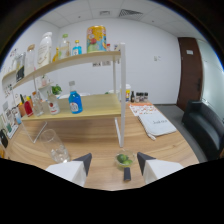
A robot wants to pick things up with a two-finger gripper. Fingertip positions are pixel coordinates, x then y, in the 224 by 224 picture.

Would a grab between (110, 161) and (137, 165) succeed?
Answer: Yes

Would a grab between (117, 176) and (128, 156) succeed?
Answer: No

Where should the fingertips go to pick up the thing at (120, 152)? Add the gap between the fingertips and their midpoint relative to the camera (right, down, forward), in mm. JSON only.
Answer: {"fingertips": [[110, 163], [136, 167]], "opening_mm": 83, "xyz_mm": [35, 168, 237]}

